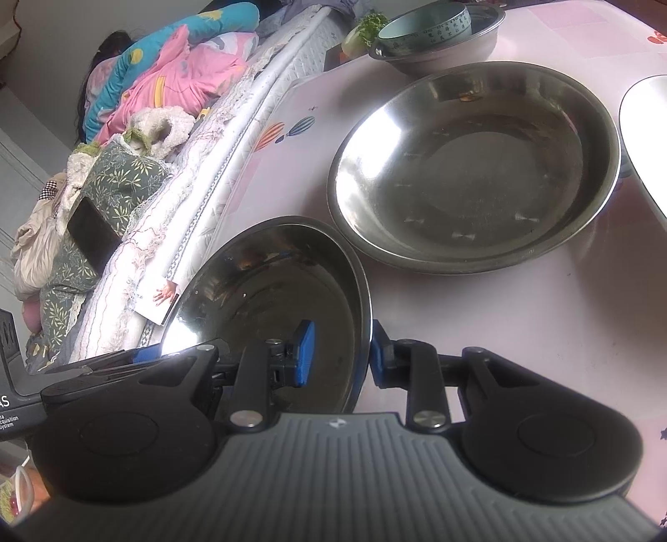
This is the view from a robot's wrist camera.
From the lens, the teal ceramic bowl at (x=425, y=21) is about 29 centimetres away.
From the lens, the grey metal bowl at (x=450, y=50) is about 23 centimetres away.
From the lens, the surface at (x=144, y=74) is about 70 centimetres away.
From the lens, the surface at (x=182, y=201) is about 40 centimetres away.
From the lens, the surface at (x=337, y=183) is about 20 centimetres away.
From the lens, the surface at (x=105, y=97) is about 85 centimetres away.
